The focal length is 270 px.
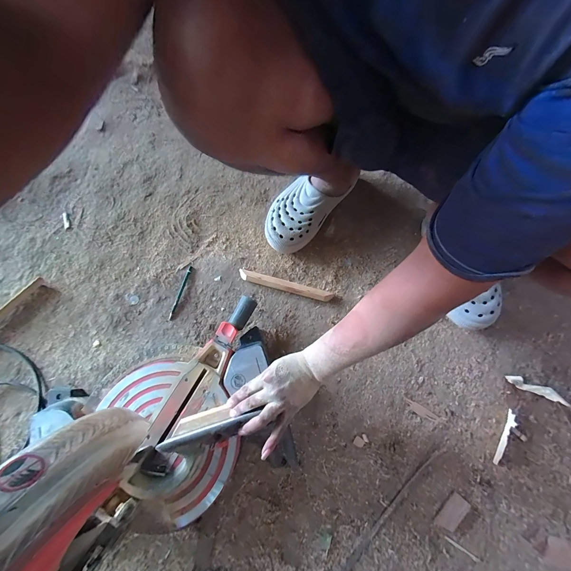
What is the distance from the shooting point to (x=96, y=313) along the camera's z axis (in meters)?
0.621

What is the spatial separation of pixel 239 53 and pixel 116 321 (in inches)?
23.46

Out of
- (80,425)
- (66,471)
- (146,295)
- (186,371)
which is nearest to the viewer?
(66,471)

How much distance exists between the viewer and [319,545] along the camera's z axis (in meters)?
0.496

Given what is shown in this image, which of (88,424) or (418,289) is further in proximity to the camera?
(418,289)

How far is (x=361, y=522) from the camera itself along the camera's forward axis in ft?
1.687

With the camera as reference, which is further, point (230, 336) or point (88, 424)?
point (230, 336)

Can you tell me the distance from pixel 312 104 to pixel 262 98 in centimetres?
5.2

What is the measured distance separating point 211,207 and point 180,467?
0.551 metres

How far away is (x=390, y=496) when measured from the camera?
52.9 cm

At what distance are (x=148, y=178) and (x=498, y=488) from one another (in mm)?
1037

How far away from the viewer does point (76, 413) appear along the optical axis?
50.6 cm

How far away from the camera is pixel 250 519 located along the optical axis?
50.5 cm

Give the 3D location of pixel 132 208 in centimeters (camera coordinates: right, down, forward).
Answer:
(-38.4, -19.3, 67.9)

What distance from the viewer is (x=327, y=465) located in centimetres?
53.6

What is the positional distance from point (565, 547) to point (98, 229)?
1176mm

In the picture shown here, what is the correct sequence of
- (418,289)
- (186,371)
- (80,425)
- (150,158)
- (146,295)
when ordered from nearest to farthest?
(80,425)
(418,289)
(186,371)
(146,295)
(150,158)

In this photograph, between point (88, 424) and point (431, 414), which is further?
point (431, 414)

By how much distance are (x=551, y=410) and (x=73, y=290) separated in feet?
3.564

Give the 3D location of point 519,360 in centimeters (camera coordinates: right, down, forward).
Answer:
(51.2, 16.4, 59.0)

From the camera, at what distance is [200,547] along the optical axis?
491 mm

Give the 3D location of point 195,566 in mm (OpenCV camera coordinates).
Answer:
(-162, 503, 483)

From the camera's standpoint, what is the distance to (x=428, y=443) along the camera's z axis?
55.4cm
